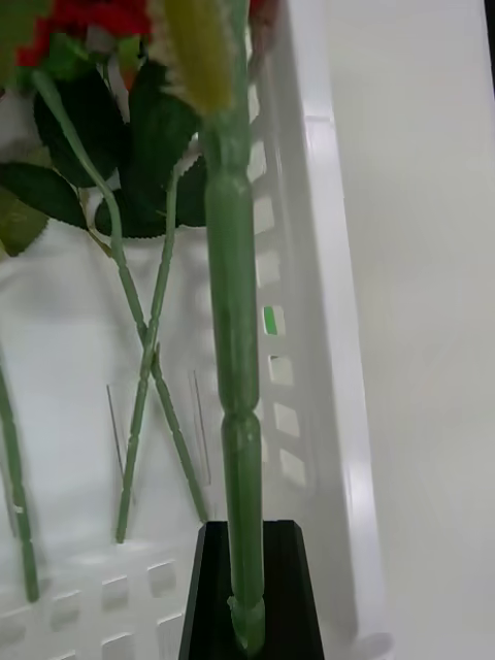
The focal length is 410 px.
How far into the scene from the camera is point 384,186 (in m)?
0.29

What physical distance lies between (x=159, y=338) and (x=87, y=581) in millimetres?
140

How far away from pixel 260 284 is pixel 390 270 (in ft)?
0.46

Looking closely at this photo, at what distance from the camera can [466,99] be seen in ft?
1.03

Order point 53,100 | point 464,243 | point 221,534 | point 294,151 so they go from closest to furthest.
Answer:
point 221,534 → point 294,151 → point 53,100 → point 464,243

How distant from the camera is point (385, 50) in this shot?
0.29 m

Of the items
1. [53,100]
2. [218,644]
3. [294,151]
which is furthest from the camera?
[53,100]

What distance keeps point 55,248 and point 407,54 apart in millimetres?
286

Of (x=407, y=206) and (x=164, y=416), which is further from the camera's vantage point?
(x=407, y=206)

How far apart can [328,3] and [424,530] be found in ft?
1.29

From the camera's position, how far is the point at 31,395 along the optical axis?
215 millimetres

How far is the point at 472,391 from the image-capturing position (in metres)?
0.33

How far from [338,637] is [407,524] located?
15.9 centimetres

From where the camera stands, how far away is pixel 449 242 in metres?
0.31

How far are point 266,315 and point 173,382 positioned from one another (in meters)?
0.07

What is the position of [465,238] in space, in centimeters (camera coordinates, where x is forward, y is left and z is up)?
(32.0, -17.7, 7.4)

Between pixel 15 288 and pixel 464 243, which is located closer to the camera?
pixel 15 288

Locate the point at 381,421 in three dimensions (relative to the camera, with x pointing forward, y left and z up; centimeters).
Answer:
(30.0, -10.3, -6.7)

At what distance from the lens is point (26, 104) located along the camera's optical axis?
208 millimetres

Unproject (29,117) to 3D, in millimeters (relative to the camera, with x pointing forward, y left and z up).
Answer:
(209, 111, 112)

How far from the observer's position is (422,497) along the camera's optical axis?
315 mm

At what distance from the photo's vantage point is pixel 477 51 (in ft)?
1.04

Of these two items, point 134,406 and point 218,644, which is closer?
point 218,644
